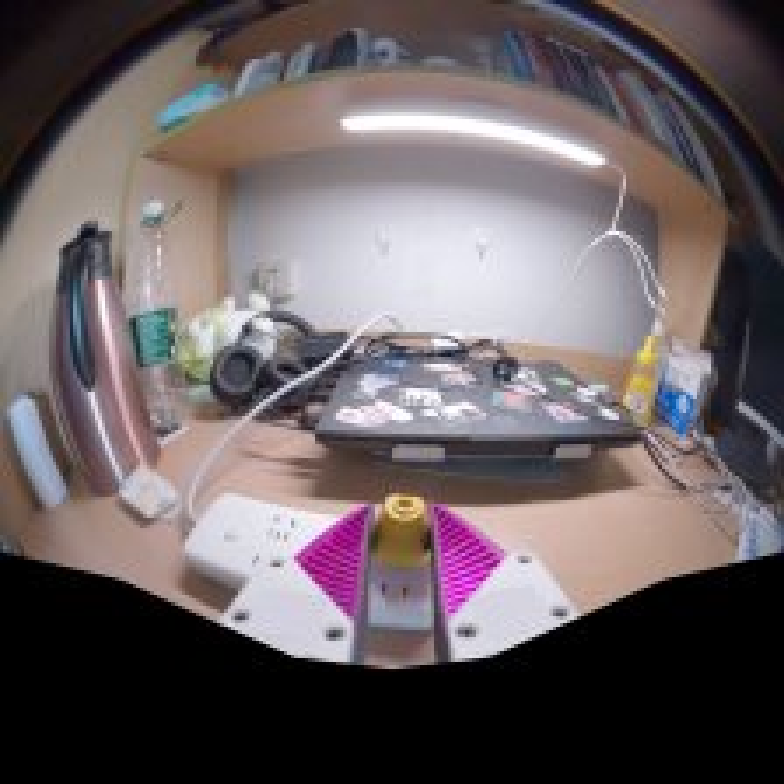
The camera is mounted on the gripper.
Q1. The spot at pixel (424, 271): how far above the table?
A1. About 188 mm.

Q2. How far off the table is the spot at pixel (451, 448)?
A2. About 48 mm.

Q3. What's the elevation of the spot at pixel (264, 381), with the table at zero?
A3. About 51 mm.

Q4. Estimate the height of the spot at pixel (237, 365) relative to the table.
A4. About 60 mm.

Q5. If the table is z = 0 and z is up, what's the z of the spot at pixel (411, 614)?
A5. About 29 mm.

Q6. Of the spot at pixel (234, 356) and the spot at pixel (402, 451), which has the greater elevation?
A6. The spot at pixel (234, 356).

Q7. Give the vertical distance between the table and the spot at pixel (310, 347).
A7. About 70 mm.

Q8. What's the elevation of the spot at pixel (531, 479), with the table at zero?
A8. About 0 mm.

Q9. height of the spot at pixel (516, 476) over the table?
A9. About 0 mm.

